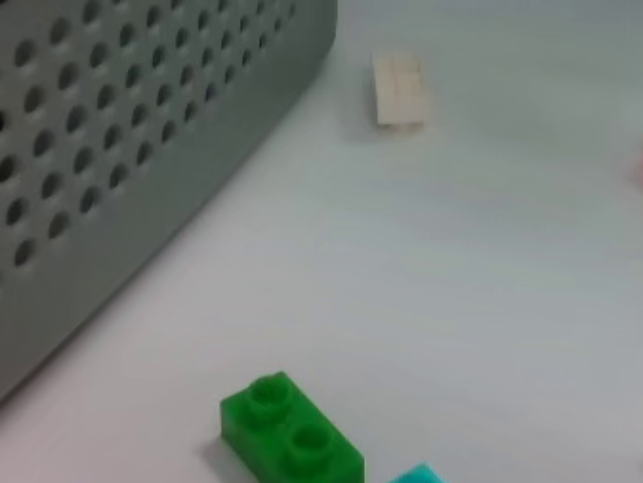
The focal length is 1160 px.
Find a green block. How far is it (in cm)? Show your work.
Position in the image: (287, 441)
Endpoints: (257, 476), (325, 418)
Size in pixels = √((325 − 257)² + (476 − 418)²) = 89 px
Physical size ≈ 1.8 cm
Distance = focal length × physical size ÷ size in pixels = 1160 × 1.8 ÷ 89 = 23.5 cm
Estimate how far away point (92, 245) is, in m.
0.262
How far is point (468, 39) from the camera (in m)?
0.417
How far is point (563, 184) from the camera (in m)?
0.338
